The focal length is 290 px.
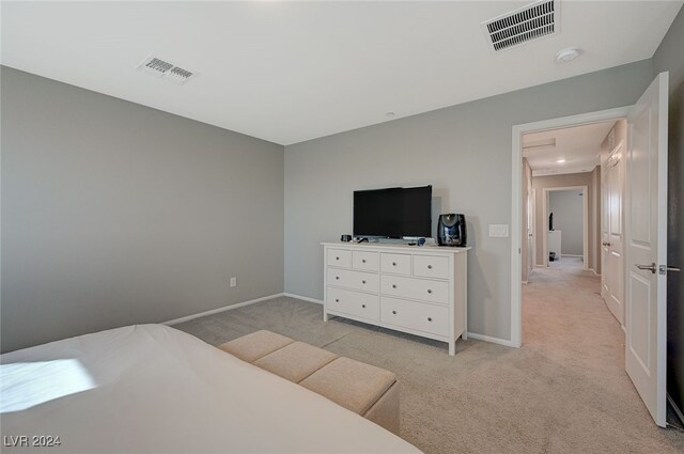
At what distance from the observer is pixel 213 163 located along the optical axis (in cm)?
392

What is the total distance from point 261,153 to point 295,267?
1893 mm

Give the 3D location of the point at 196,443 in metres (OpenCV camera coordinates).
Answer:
(-0.40, 0.60, 0.80)

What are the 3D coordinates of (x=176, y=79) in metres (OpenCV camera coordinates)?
(-1.50, -1.34, 2.64)

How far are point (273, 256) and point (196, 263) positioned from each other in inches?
48.9

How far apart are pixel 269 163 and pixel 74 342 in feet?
11.8

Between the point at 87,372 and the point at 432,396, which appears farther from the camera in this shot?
the point at 432,396

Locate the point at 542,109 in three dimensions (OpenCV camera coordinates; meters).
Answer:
(1.90, -1.11, 2.75)

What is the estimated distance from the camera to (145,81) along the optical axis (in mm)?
2697

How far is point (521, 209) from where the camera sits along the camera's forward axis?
9.43 ft

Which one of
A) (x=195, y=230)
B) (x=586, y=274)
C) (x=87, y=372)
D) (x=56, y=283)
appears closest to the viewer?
(x=87, y=372)

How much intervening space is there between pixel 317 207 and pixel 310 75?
218 cm

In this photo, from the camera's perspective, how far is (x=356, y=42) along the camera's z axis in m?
2.11

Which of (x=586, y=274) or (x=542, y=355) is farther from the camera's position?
(x=586, y=274)

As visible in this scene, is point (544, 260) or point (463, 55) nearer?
point (463, 55)

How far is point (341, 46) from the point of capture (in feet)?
7.09

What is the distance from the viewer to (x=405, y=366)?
2479mm

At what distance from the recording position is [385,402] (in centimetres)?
132

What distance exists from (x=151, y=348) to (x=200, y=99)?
266cm

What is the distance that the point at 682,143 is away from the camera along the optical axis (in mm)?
1793

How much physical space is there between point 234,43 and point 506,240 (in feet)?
9.71

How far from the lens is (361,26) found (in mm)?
1951

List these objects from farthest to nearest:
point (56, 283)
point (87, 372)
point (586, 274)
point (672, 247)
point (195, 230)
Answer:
1. point (586, 274)
2. point (195, 230)
3. point (56, 283)
4. point (672, 247)
5. point (87, 372)
